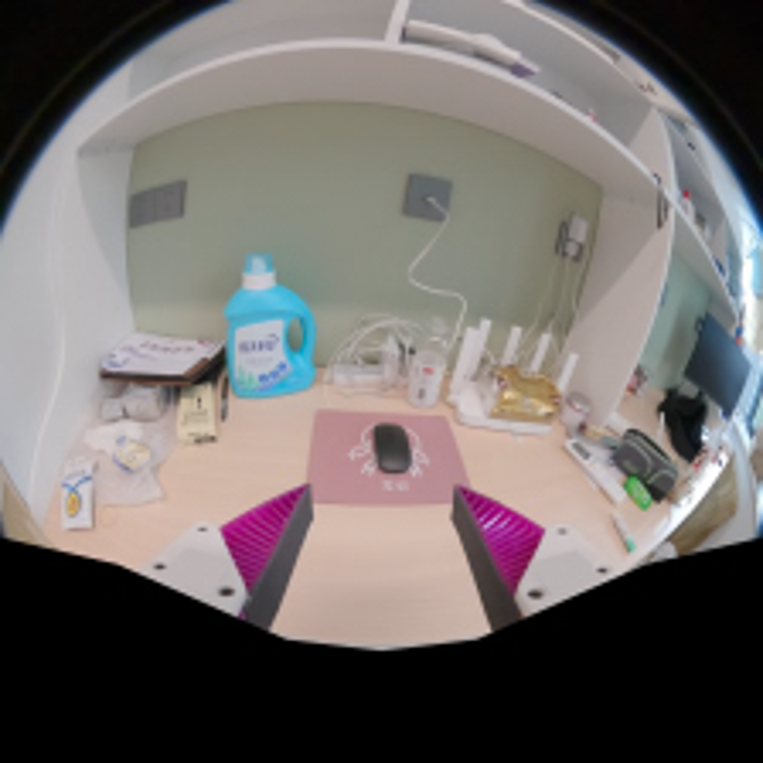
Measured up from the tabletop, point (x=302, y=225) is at 12.8 inches.
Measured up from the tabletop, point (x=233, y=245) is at 11.1 inches.
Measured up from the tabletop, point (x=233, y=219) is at 13.4 inches.
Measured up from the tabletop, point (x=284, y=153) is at 18.9 inches.
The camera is 14.7 inches above the tabletop.
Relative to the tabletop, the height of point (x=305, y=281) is 8.1 inches.
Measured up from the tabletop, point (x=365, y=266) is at 9.6 inches.
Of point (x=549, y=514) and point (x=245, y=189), point (x=549, y=514) is lower.
